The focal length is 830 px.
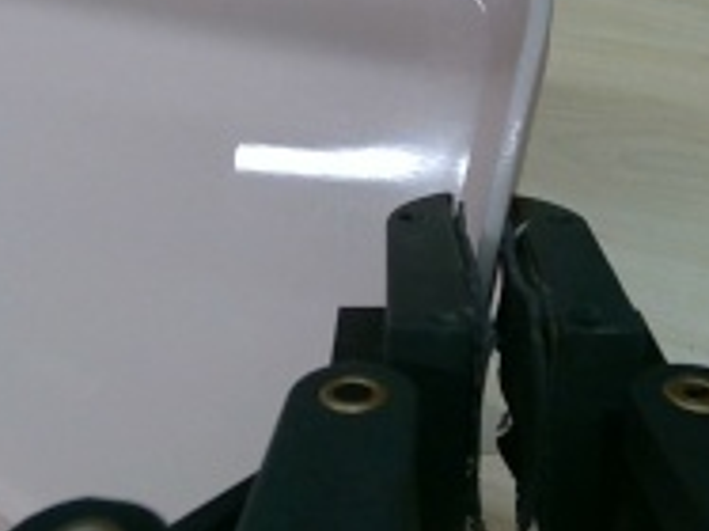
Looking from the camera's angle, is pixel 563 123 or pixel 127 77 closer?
pixel 127 77

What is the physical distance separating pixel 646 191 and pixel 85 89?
185 mm

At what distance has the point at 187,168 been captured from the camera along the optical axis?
176mm

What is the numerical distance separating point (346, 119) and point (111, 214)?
0.186 ft

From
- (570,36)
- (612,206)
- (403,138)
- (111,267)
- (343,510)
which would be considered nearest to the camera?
(343,510)

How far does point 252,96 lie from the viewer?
0.171m

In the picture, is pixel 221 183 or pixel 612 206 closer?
pixel 221 183

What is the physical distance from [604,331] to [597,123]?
0.233m

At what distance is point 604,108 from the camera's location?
0.293 meters

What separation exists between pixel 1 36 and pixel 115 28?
3.1 cm

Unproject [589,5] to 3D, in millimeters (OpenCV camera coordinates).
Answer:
(92, -102, 313)

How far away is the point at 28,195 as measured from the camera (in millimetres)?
188

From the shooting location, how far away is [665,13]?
30.2 cm

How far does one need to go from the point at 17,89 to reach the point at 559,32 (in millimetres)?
203

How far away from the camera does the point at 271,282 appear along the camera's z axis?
168 mm

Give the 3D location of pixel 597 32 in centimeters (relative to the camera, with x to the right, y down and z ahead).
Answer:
(9.4, -9.0, 30.7)

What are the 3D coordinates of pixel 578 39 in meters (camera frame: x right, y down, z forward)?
(0.086, -0.087, 0.308)

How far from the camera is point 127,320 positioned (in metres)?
0.178

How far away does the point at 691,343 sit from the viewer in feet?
0.833

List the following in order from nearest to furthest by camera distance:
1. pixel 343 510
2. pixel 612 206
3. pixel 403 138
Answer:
1. pixel 343 510
2. pixel 403 138
3. pixel 612 206

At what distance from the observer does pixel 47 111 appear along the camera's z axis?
189 mm

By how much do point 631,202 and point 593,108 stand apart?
4.1 cm

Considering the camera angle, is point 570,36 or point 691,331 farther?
point 570,36
